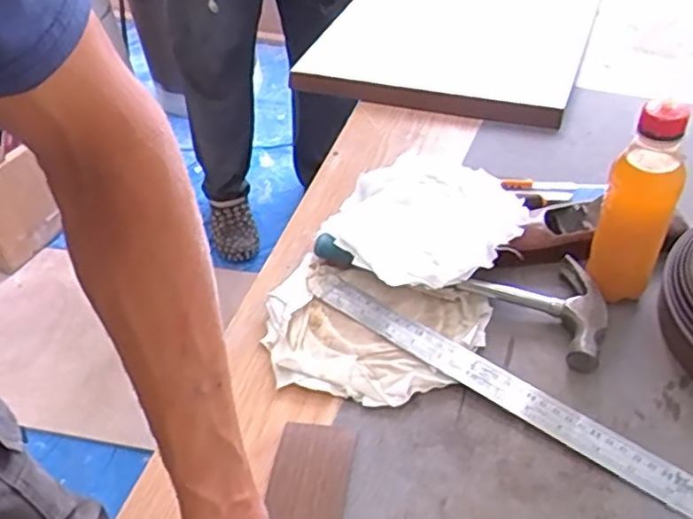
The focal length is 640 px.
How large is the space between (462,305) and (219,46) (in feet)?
2.786

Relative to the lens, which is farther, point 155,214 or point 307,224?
point 307,224

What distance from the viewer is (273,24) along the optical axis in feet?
6.923

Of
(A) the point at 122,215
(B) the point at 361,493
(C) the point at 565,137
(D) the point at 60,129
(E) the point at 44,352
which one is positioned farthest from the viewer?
(E) the point at 44,352

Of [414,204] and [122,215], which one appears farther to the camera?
[414,204]

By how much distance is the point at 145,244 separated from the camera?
0.322 metres

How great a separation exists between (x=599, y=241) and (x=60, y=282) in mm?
1252

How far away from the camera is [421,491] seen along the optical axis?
1.456 feet

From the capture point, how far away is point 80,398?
1.239 meters

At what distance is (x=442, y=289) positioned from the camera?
0.551 m

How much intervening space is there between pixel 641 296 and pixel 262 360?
329mm

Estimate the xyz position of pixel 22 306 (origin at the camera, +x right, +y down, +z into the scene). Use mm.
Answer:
(-728, 107, 1437)

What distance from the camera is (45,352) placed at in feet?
4.404

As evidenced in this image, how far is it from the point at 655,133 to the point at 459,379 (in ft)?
0.756

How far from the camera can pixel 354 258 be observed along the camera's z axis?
1.827 feet

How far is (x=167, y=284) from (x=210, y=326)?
3.8cm

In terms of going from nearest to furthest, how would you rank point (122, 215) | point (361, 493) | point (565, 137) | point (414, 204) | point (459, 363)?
point (122, 215) → point (361, 493) → point (459, 363) → point (414, 204) → point (565, 137)

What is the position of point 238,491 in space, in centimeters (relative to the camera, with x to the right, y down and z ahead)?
(-6.4, 13.8, 37.8)

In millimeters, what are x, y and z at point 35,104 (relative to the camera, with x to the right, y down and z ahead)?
(-126, -63, 259)

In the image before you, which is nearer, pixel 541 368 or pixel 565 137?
pixel 541 368

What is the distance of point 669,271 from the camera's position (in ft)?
1.823

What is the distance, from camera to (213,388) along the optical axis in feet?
1.174

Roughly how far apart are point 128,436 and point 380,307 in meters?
0.815
